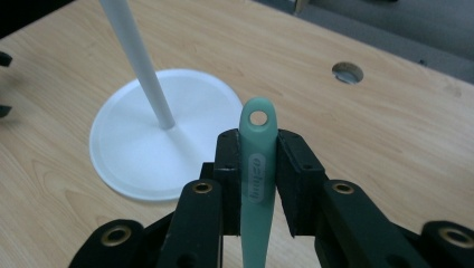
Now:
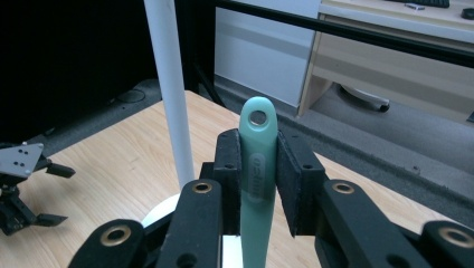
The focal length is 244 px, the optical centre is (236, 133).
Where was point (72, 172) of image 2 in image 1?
[8, 58]
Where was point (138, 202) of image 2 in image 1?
[98, 89]
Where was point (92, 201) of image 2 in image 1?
[43, 92]
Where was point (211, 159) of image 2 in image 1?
[184, 38]
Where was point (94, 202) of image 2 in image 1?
[46, 93]
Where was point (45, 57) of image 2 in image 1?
out of view
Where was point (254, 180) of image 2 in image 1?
moved
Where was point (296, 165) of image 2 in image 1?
on the gripper
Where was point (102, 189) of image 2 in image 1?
[54, 79]
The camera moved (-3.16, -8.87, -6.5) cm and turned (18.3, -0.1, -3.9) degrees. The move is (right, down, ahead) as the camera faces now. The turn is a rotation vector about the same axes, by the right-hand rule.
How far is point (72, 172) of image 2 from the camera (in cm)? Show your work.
Same point in image 1: (8, 58)
Lens distortion: small
Without the rotation = (8, 58) rotated by (-18.3, 0.1, 3.9) degrees = (24, 124)
Disparity in x = 24 - 72 = -48 px
Pixels from centre = 24 - 236 = -212 px
Depth = (focal length * move right - pixels from centre * move ahead) / disparity = (244 * (-3.16) - (-212) * (-6.5)) / (-48) = (-771.04 - 1378) / (-48) = -2149.04 / (-48) = 44.8 cm
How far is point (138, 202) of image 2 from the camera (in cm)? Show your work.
Same point in image 1: (98, 89)
Lens distortion: small
Without the rotation = (98, 89) rotated by (-18.3, 0.1, 3.9) degrees = (101, 158)
Disparity in y = 158 - 202 = -44 px
Pixels from centre = 158 - 133 = 25 px
Depth = (focal length * move down - pixels from centre * move ahead) / disparity = (244 * (-8.87) - 25 * (-6.5)) / (-44) = (-2164.28 - (-162.5)) / (-44) = -2001.78 / (-44) = 45.5 cm
